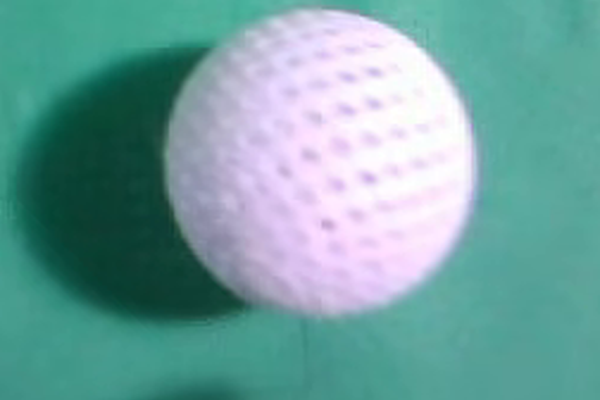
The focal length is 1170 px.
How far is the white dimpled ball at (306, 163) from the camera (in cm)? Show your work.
Actual size ≈ 3.8 cm
Edge pixels: (165, 163), (475, 163)
Apparent size = 475 - 165 = 310 px
Distance = focal length × actual size / apparent size = 1170 × 3.8 / 310 = 14.3 cm
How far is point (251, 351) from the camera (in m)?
0.18
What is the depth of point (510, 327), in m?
0.18
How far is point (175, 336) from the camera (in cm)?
17.9
